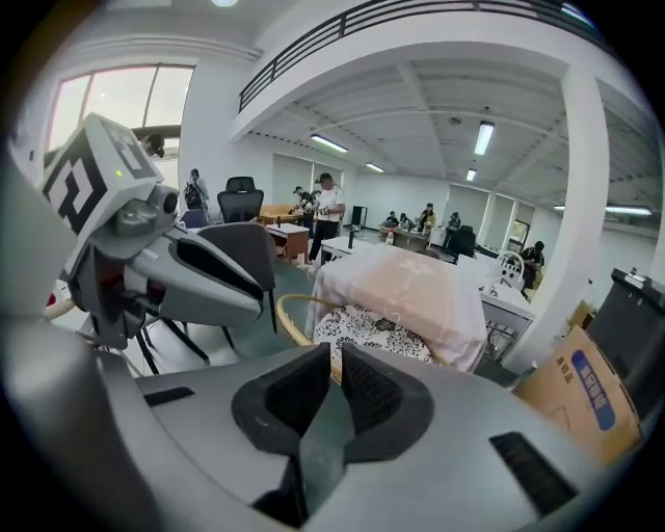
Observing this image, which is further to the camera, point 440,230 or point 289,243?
point 440,230

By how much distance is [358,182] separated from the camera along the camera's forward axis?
5.693m

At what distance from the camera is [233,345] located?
2.898ft

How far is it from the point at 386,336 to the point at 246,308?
571 millimetres

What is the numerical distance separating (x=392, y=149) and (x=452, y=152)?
1.500m

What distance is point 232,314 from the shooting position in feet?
0.324

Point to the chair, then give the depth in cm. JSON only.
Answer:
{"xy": [369, 336], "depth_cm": 56.2}

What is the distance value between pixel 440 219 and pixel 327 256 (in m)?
4.791

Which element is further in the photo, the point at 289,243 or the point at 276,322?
the point at 289,243

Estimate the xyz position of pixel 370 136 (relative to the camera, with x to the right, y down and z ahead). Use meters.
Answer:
(0.804, -2.959, 2.942)

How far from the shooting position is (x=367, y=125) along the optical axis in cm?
245.5

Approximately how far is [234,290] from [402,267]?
719mm

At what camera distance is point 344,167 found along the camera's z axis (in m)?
5.194

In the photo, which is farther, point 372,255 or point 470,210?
point 470,210

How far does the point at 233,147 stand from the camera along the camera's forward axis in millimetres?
2752

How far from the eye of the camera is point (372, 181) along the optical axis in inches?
214.01

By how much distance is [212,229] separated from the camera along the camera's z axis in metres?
0.496

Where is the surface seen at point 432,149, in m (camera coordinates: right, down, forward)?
(2.227, -2.675, 2.747)
